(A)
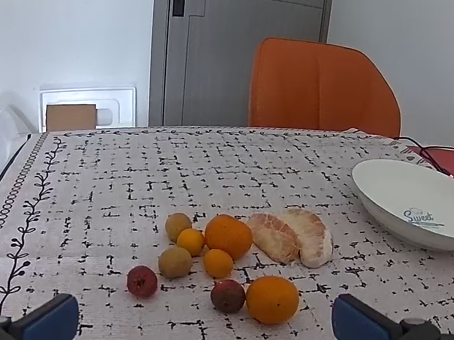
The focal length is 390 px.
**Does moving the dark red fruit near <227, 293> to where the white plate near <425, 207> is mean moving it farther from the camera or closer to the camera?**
farther

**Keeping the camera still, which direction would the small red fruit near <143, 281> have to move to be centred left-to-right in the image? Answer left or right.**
right

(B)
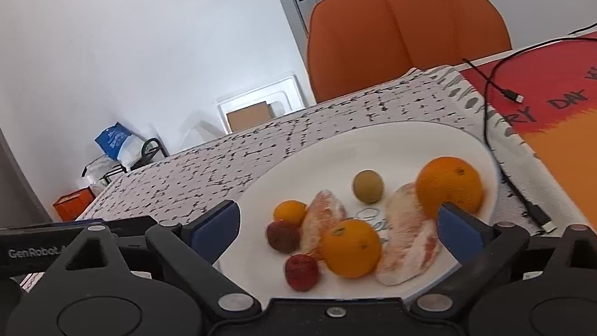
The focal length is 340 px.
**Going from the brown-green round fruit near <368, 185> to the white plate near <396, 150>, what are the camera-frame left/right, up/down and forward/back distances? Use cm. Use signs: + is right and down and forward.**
(2.7, -2.5, 3.2)

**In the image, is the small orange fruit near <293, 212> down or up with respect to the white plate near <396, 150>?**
down

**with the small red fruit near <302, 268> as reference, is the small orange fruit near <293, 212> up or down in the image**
up

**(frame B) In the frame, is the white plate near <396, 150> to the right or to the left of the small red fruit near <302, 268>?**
right

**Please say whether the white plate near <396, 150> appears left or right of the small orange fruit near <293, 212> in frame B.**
right

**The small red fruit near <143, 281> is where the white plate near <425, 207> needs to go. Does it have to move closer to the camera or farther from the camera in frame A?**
closer

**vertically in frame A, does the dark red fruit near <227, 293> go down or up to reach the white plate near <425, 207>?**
up

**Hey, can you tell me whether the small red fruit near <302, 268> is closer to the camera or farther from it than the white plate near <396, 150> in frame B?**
closer

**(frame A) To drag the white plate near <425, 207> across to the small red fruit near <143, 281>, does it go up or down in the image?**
down

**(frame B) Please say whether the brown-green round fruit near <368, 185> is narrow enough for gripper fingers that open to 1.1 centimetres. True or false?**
False.

